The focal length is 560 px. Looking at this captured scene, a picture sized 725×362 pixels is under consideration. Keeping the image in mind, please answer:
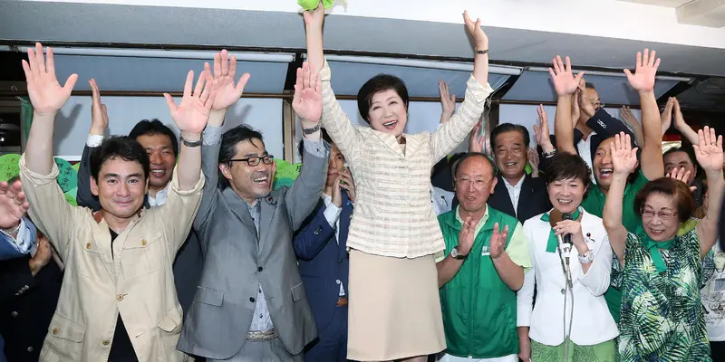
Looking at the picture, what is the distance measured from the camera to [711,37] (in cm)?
421

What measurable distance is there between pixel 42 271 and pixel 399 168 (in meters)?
1.77

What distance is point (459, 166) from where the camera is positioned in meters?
2.88

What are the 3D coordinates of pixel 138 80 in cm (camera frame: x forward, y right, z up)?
(378, -150, 67)

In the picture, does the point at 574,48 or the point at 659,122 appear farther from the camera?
the point at 574,48

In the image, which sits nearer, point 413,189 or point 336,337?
point 413,189

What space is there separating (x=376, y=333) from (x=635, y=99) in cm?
402

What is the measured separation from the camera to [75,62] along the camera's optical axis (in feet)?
11.7

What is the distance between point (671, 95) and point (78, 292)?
16.2 ft

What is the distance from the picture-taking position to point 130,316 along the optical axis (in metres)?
2.18

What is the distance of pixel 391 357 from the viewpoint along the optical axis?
2334 millimetres

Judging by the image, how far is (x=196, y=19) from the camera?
3217 millimetres

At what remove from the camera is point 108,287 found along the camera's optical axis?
86.1 inches

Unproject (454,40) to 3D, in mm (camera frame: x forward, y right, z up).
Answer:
(3818, 622, 953)

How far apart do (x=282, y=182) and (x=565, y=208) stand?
1948mm

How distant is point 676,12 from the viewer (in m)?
4.10

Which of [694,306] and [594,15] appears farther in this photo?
[594,15]

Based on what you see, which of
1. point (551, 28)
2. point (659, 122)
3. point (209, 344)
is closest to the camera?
point (209, 344)

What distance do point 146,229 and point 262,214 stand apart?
47 cm

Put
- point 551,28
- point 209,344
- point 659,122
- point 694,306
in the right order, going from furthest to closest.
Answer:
point 551,28 → point 659,122 → point 694,306 → point 209,344

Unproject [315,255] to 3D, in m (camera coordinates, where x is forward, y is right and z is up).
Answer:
(2.85, -0.24, -0.38)

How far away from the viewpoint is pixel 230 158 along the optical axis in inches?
99.5

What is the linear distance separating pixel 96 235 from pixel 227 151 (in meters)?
0.65
